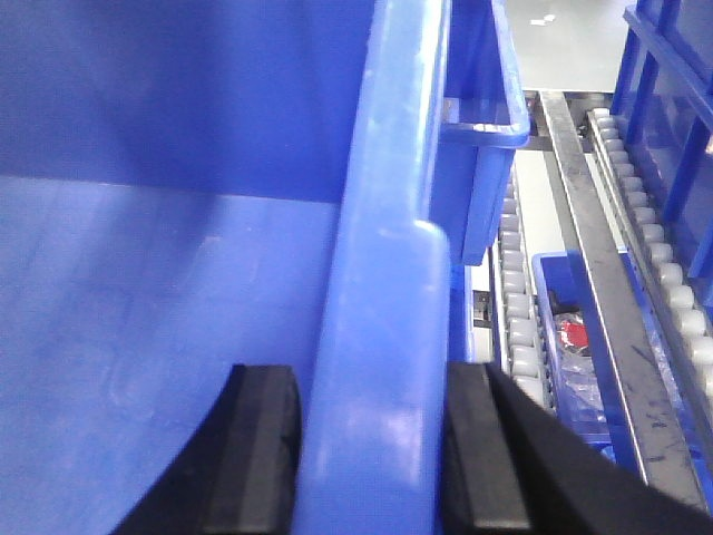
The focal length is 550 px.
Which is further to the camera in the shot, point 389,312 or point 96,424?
point 96,424

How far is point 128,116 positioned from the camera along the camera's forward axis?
0.922ft

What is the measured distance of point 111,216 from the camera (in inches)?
12.20

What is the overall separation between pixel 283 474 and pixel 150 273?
230mm

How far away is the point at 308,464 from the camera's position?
0.085 meters

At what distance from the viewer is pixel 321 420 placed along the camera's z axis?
0.286 feet

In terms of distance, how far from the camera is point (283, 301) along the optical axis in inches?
11.28

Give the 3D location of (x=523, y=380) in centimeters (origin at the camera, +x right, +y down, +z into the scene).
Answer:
(16.9, 13.2, 56.4)

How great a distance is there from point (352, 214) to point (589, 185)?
0.652 meters

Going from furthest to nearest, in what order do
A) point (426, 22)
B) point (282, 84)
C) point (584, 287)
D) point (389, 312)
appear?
point (584, 287) > point (282, 84) > point (426, 22) > point (389, 312)

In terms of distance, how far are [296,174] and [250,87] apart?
6.1 cm

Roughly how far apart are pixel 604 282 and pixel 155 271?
447 mm

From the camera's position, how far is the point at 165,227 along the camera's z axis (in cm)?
30.6

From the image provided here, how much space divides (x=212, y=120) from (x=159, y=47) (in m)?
0.043

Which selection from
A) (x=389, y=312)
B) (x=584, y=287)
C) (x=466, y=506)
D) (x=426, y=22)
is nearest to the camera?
(x=466, y=506)

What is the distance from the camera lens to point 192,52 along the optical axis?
24.4 centimetres

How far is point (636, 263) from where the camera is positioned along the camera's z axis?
61.7 centimetres

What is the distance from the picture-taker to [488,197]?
0.428m

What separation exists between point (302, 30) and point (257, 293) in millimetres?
128

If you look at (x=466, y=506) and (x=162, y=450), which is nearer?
(x=466, y=506)

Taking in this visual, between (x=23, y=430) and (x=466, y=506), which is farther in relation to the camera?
(x=23, y=430)

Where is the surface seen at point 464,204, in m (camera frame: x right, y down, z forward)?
(0.083, -0.036, 0.428)

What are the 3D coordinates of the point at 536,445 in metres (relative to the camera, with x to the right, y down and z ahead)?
(0.026, 0.028, 0.081)
